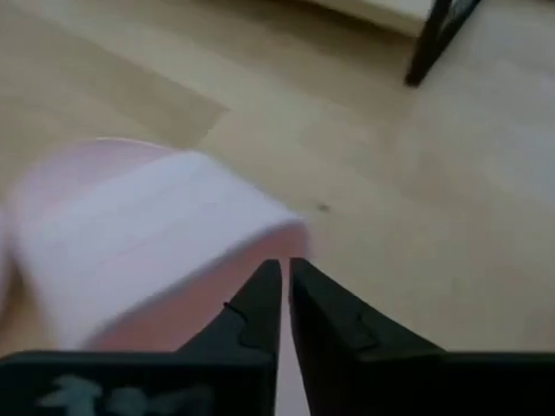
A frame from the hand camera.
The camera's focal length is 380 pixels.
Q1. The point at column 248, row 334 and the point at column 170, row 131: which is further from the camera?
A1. the point at column 170, row 131

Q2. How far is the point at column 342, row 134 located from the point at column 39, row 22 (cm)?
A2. 28.0 cm

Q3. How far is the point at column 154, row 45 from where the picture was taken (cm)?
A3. 29.5 cm

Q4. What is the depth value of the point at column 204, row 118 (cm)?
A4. 24.7 cm

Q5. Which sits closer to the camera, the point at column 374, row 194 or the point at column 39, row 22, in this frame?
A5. the point at column 374, row 194

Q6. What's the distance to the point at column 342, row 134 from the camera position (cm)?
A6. 24.7 cm

